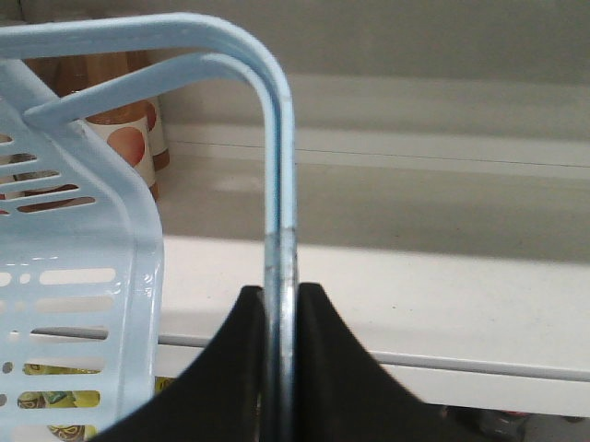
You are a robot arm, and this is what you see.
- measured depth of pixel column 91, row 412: 19.7 cm
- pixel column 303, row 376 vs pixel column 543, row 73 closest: pixel column 303, row 376
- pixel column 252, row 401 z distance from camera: 6.8 cm
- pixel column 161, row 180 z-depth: 55.1 cm
